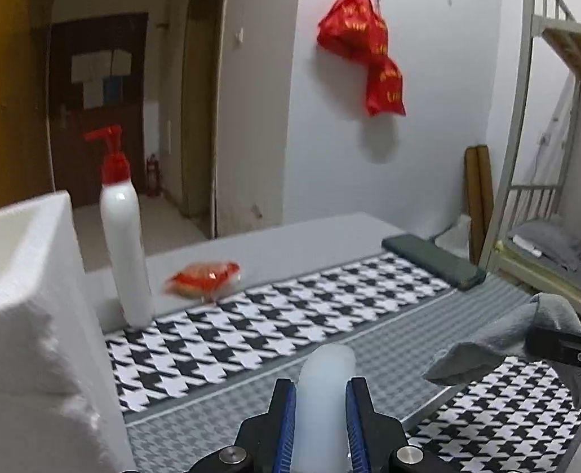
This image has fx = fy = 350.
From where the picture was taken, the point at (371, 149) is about 163.7 cm away.
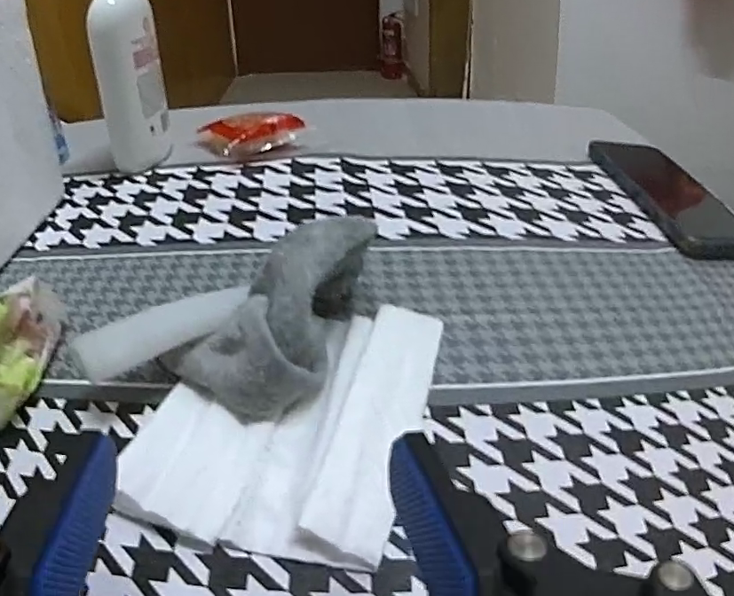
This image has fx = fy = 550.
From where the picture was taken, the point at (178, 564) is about 14.7 cm away.
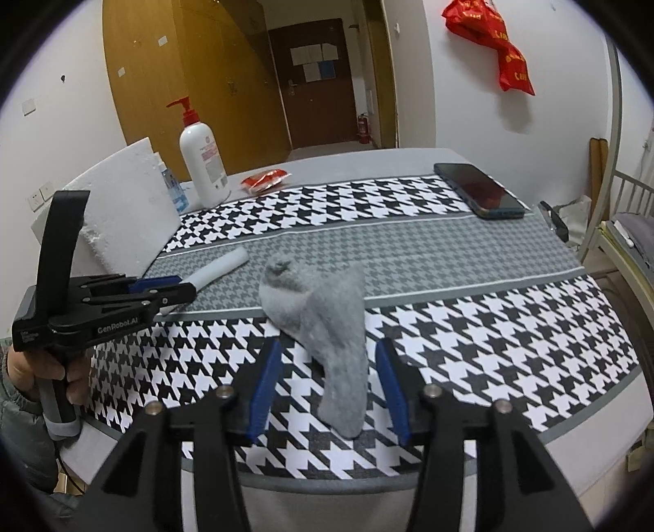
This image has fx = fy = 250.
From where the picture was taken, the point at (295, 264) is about 20.1 cm away.
